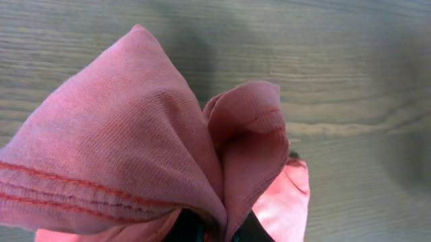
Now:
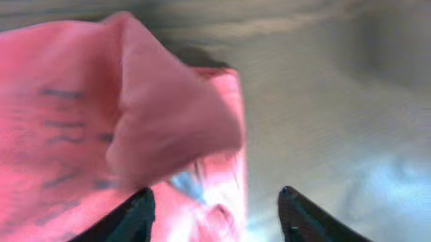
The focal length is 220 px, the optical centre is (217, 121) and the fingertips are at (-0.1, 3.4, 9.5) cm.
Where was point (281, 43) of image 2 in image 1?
[341, 145]
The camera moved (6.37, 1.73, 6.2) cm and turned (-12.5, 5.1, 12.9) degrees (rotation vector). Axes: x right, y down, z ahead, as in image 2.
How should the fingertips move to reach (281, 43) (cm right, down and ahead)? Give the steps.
Match in image 1: (341, 145)
Lens distortion: small
Corrected for the turn = (341, 145) rotated by (12.5, -5.1, -12.9) degrees = (315, 72)
Disparity in x = 315 − 281 = 34 px
Pixels from centre = 315 − 217 = 98 px
Depth = (focal length × move right − pixels from centre × move ahead) ÷ disparity = (220 × 6.37 − 98 × 6.2) ÷ 34 = (1401.4 − 607.6) ÷ 34 = 793.8 ÷ 34 = 23.3 cm
Right of the camera = (x − centre x) × depth ÷ focal length = (281 − 217) × 23.3 ÷ 220 = 6.8 cm
Down from the camera = (y − centre y) × depth ÷ focal length = (43 − 121) × 23.3 ÷ 220 = -8.3 cm
From the fingertips = (right, down, depth) − fingertips = (6.8, -8.3, 23.3) − (-0.1, 3.4, 9.5) = (6.9, -11.7, 13.8) cm
Between the fingers? no
